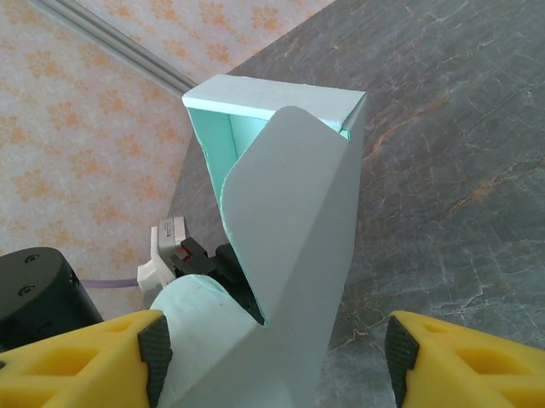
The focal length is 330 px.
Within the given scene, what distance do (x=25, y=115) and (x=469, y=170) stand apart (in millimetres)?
672

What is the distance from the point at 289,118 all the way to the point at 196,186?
0.493 metres

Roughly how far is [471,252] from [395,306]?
7.1 cm

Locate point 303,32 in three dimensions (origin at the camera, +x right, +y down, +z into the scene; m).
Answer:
(0.044, -0.271, 0.531)

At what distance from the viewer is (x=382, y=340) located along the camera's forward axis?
26.3cm

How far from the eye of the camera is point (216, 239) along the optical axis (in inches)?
19.34

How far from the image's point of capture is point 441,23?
337mm

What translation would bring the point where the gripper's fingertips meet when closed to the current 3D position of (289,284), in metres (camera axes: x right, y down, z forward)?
(0.005, -0.005, 0.027)

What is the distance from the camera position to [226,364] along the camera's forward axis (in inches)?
3.91

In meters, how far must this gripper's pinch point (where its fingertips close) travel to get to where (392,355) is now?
0.032

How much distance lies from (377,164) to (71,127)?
570 millimetres

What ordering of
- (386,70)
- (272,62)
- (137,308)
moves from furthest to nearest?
(137,308), (272,62), (386,70)

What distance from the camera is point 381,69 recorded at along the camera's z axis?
37.5 centimetres

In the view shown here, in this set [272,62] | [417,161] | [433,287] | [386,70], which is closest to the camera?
[433,287]

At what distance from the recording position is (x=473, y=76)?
28.9 cm

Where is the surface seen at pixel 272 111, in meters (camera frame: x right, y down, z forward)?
(-0.002, -0.046, 0.172)

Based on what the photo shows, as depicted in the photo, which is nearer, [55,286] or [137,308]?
[55,286]

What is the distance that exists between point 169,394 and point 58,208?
615mm

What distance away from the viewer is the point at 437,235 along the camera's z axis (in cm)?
26.3

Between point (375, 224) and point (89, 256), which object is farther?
point (89, 256)

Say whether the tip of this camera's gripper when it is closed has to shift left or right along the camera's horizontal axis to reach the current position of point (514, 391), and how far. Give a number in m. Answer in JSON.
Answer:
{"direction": "right", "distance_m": 0.041}

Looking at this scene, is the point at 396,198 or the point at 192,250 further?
the point at 396,198

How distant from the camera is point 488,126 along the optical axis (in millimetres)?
265

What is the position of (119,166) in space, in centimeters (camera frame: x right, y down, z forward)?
(-31.6, -7.1, 66.9)

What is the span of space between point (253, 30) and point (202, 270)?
522 mm

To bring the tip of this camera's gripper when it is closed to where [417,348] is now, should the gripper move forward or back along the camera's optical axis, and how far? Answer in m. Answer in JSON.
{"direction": "back", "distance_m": 0.019}

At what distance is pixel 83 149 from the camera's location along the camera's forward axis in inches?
24.65
